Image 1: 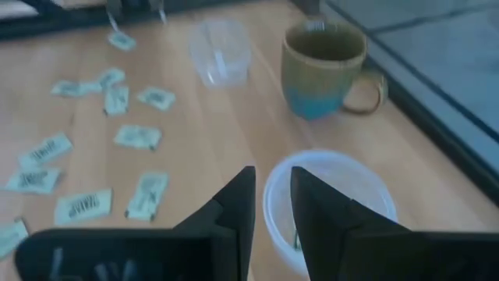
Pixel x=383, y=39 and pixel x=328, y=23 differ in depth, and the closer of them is pixel x=328, y=23.
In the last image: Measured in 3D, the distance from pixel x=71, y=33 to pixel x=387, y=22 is two hundred fifty-two centimetres.
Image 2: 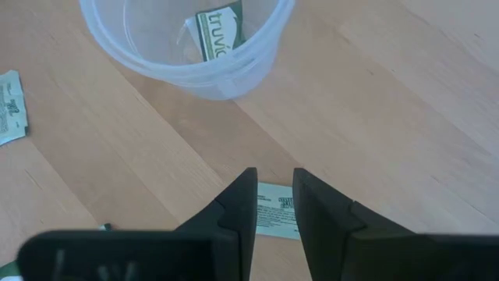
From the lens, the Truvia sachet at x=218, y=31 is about twenty centimetres away.
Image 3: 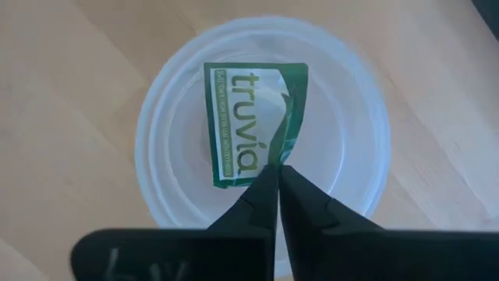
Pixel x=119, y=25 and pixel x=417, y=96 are twenty-four centimetres apart.
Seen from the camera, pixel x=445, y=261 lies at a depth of four centimetres.
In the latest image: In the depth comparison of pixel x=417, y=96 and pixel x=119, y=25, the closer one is pixel x=119, y=25.
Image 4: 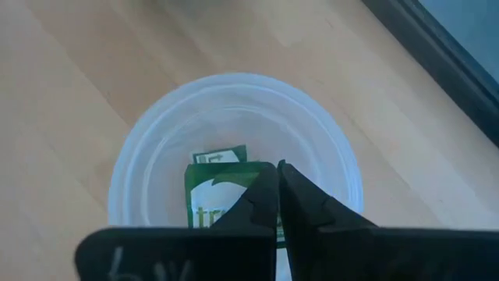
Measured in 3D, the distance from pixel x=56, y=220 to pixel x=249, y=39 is twenty centimetres.
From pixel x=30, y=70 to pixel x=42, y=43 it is two centimetres.
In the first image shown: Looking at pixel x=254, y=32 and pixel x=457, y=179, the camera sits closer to pixel x=457, y=179.
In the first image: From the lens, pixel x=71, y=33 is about fifty-four centimetres away.
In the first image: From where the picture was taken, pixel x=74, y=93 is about forty-two centimetres away.
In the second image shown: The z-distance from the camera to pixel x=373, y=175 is eighteen centimetres.
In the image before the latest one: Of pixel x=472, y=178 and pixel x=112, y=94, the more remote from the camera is pixel x=472, y=178.
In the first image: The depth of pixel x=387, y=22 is two hundred twenty-six centimetres.
